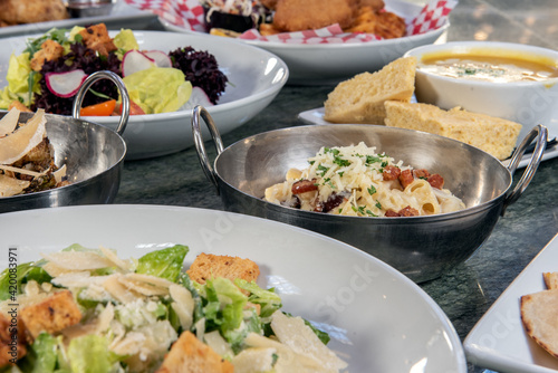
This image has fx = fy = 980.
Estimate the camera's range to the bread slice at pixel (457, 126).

About 62.0 cm.

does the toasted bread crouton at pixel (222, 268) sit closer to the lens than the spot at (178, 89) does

Yes.

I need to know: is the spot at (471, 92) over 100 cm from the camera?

No.

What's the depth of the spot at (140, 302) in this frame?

About 38.9 cm.

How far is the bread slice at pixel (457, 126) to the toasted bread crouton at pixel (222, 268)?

About 24.1 cm.

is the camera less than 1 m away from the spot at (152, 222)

Yes.

